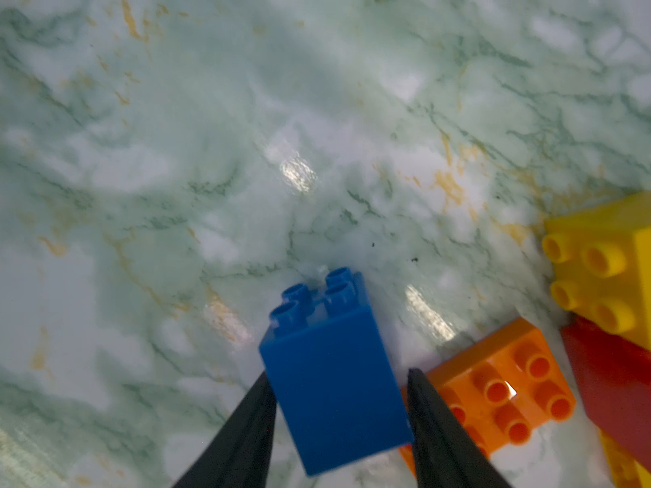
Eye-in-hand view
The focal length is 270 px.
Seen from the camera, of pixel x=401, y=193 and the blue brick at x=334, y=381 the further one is pixel x=401, y=193.
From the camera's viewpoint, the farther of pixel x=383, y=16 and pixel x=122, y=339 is pixel x=122, y=339.
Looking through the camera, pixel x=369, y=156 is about 0.097 m away.
